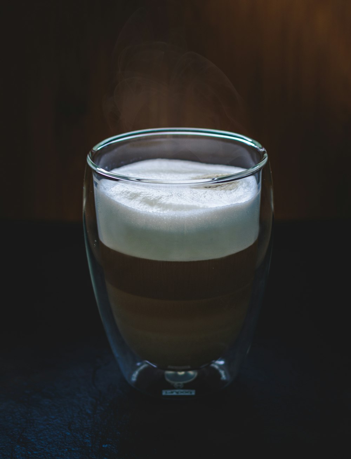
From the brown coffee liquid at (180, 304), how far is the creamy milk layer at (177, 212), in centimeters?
4.2 cm

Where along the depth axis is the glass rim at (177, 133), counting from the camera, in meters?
0.406 m

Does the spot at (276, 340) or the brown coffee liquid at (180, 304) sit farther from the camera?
the spot at (276, 340)

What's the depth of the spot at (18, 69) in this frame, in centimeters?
57.3 cm

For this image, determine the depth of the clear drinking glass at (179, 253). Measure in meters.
0.351 m

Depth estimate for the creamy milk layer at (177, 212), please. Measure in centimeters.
34.6 cm

